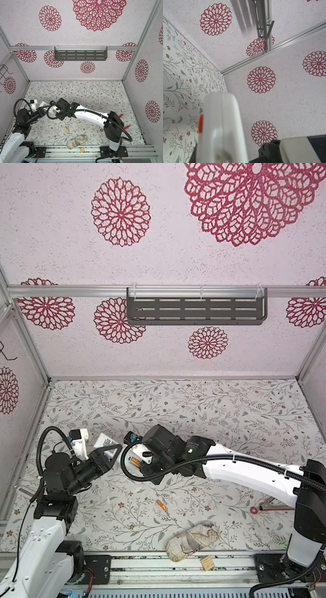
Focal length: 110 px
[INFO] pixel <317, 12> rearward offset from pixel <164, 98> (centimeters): 56
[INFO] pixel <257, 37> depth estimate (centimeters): 82
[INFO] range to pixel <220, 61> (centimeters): 88
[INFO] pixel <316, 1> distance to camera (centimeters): 75
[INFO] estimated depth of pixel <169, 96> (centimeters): 28
